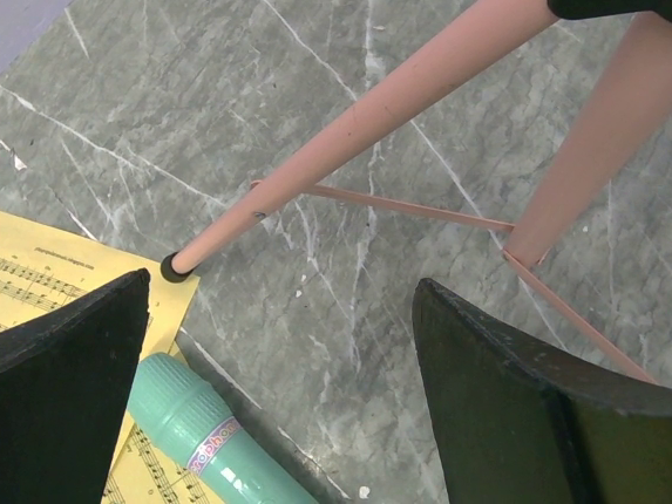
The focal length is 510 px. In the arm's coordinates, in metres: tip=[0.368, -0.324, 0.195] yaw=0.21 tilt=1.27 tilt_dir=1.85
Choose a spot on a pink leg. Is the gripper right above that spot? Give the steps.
Pink leg: pixel (510, 16)
Spot straight below the gripper: (351, 358)
Offset right in the image ~ 0.061 m
Offset up in the image ~ 0.037 m
Image right, in the arm's axes = (cos(yaw), sin(yaw)) = (cos(0.21), sin(0.21)) = (0.978, 0.208)
Image up, in the arm's axes = (-sin(yaw), cos(yaw)) = (-0.208, 0.978)
Move = offset right * image right + offset up * image up = 0.061 * (0.978, 0.208) + 0.037 * (-0.208, 0.978) = (0.052, 0.049) m
New position = tip + move = (0.368, -0.324) + (0.052, 0.049) = (0.420, -0.275) m
Length of the move = sqrt(0.052**2 + 0.049**2) = 0.071 m
Lined up (within 0.02 m)? 0.071 >= 0.02, so no
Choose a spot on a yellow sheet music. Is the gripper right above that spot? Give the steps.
Yellow sheet music: pixel (6, 268)
Spot straight below the gripper: (351, 358)
Offset right in the image ~ -0.248 m
Offset up in the image ~ 0.064 m
Image right, in the arm's axes = (cos(yaw), sin(yaw)) = (cos(0.21), sin(0.21)) = (0.978, 0.208)
Image up, in the arm's axes = (-sin(yaw), cos(yaw)) = (-0.208, 0.978)
Move = offset right * image right + offset up * image up = -0.248 * (0.978, 0.208) + 0.064 * (-0.208, 0.978) = (-0.256, 0.011) m
New position = tip + move = (0.368, -0.324) + (-0.256, 0.011) = (0.112, -0.313) m
Length of the move = sqrt((-0.256)**2 + 0.011**2) = 0.256 m
Lined up (within 0.02 m)? 0.256 >= 0.02, so no
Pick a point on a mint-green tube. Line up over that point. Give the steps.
Mint-green tube: pixel (178, 409)
Spot straight below the gripper: (351, 358)
Offset right in the image ~ -0.093 m
Offset up in the image ~ -0.031 m
Image right, in the arm's axes = (cos(yaw), sin(yaw)) = (cos(0.21), sin(0.21)) = (0.978, 0.208)
Image up, in the arm's axes = (-sin(yaw), cos(yaw)) = (-0.208, 0.978)
Move = offset right * image right + offset up * image up = -0.093 * (0.978, 0.208) + (-0.031) * (-0.208, 0.978) = (-0.085, -0.050) m
New position = tip + move = (0.368, -0.324) + (-0.085, -0.050) = (0.283, -0.374) m
Length of the move = sqrt((-0.085)**2 + (-0.050)**2) = 0.099 m
Already lined up (within 0.02 m)? 0.099 >= 0.02, so no
